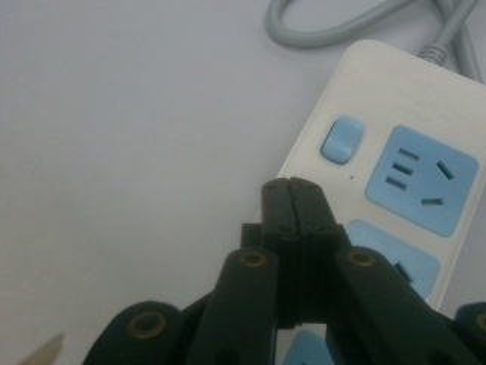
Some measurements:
Planning a pinch grasp: is the blue socket narrower than the 2 cm finger gap? (Y/N)
N
How far into the scene is the blue socket, counting from the camera? Tell me briefly.
I'd estimate 12.3 cm.
Could you estimate how far the power strip is from the camera? Tell me briefly.
13.0 cm from the camera.
